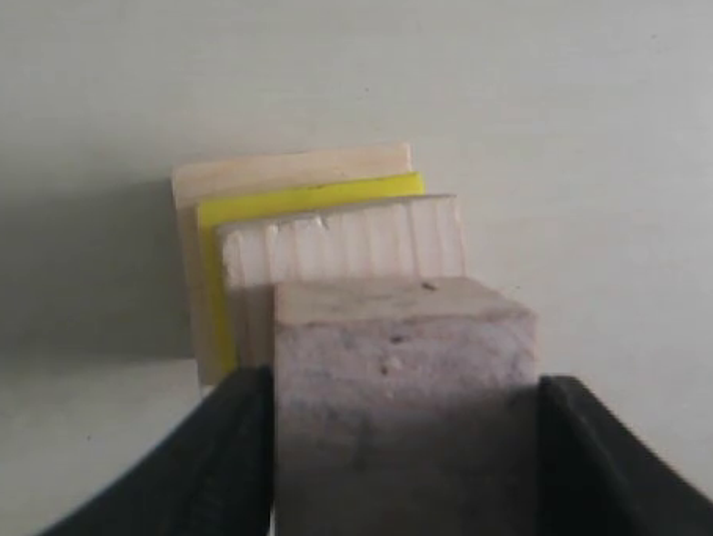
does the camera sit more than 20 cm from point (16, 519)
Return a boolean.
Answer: True
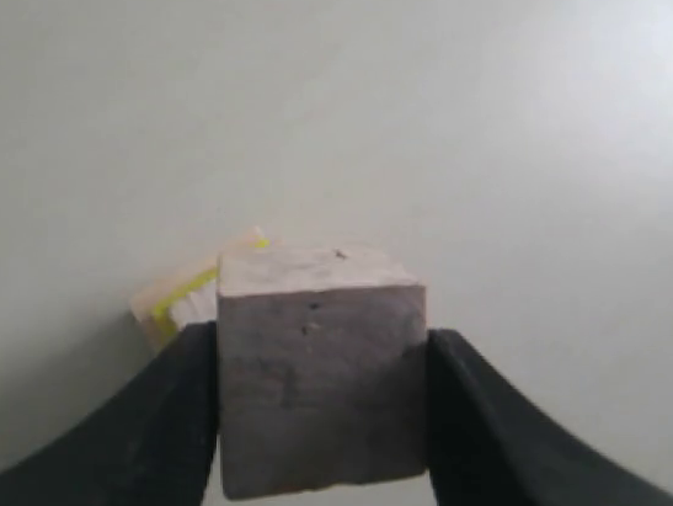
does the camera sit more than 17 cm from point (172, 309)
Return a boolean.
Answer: True
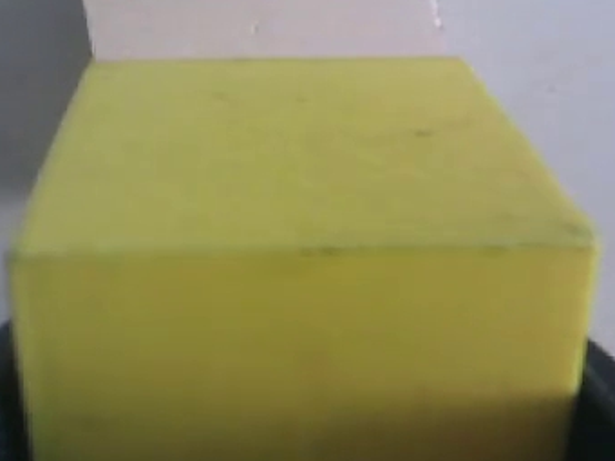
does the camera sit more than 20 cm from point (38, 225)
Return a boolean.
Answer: False
